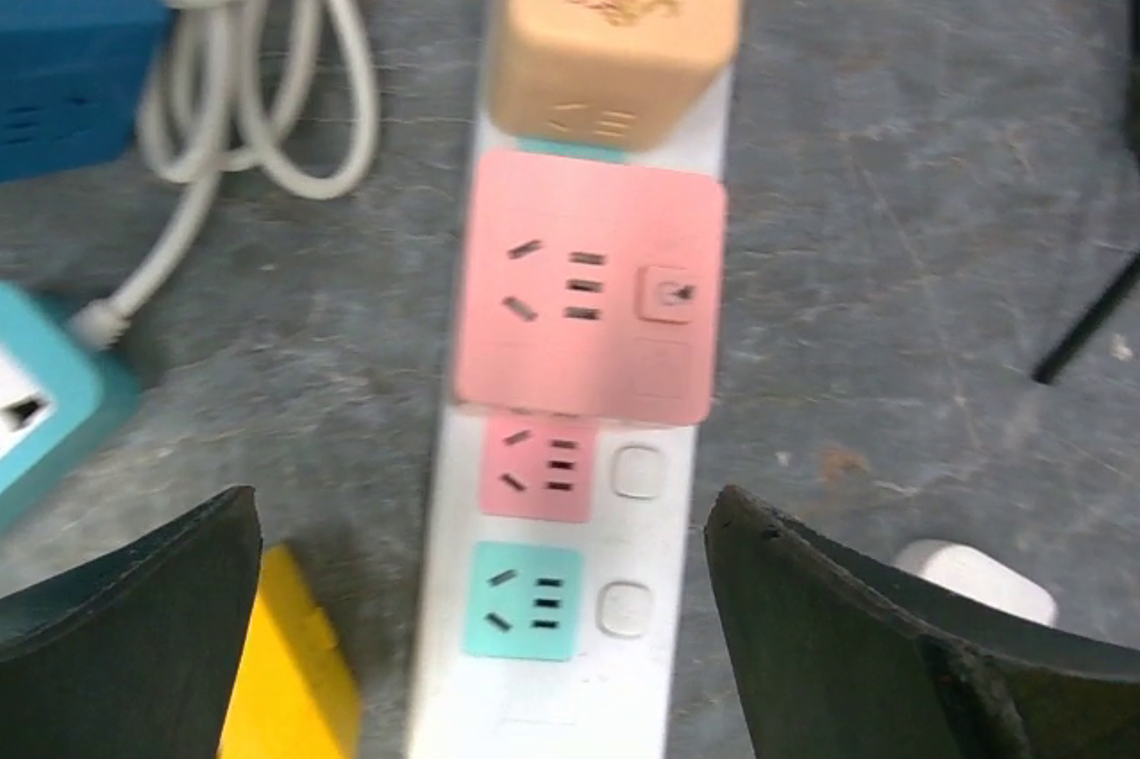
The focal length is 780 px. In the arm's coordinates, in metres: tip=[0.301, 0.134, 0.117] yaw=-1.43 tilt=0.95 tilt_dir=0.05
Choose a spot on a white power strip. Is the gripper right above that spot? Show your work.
White power strip: pixel (535, 729)
Where the gripper would land: (451, 486)
Offset right in the image: about 0.025 m
Offset up in the image: about -0.072 m
Image right, in the arm's axes = (cos(yaw), sin(yaw)) = (cos(-1.43), sin(-1.43)) = (0.140, -0.990)
Image up, in the arm's axes = (-sin(yaw), cos(yaw)) = (0.990, 0.140)
Move = offset right * image right + offset up * image up = 0.025 * (0.140, -0.990) + (-0.072) * (0.990, 0.140) = (-0.068, -0.035) m
Goal = tip + move = (0.301, 0.134) + (-0.068, -0.035) = (0.233, 0.099) m
Distance to move = sqrt((-0.068)^2 + (-0.035)^2) = 0.076 m
Lined up (within 0.02 m)? 0.076 >= 0.02, so no
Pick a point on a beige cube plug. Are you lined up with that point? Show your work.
Beige cube plug: pixel (613, 50)
Where the gripper would land: (451, 486)
Offset right in the image: about 0.034 m
Offset up in the image: about 0.103 m
Image right, in the arm's axes = (cos(yaw), sin(yaw)) = (cos(-1.43), sin(-1.43)) = (0.140, -0.990)
Image up, in the arm's axes = (-sin(yaw), cos(yaw)) = (0.990, 0.140)
Move = offset right * image right + offset up * image up = 0.034 * (0.140, -0.990) + 0.103 * (0.990, 0.140) = (0.107, -0.019) m
Goal = tip + move = (0.301, 0.134) + (0.107, -0.019) = (0.408, 0.115) m
Distance to move = sqrt(0.107^2 + (-0.019)^2) = 0.109 m
Lined up (within 0.02 m)? 0.109 >= 0.02, so no
